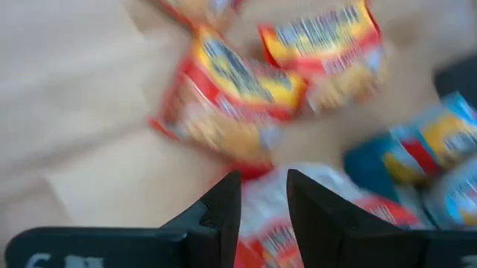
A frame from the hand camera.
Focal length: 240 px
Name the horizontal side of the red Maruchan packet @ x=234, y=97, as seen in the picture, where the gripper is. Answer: right
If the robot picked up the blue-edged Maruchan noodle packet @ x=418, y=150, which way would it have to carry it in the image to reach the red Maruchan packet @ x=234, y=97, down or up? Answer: up
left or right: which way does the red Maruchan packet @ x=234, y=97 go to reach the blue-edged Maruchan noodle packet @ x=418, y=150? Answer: right
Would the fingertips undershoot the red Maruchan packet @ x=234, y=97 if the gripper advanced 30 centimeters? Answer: no
